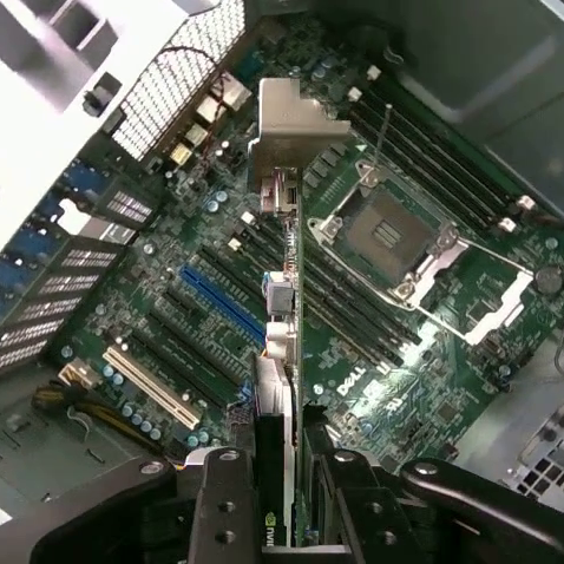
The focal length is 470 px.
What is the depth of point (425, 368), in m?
0.341
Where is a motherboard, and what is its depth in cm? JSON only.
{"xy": [434, 292], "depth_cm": 33.9}
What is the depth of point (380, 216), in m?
0.337
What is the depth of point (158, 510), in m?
0.095
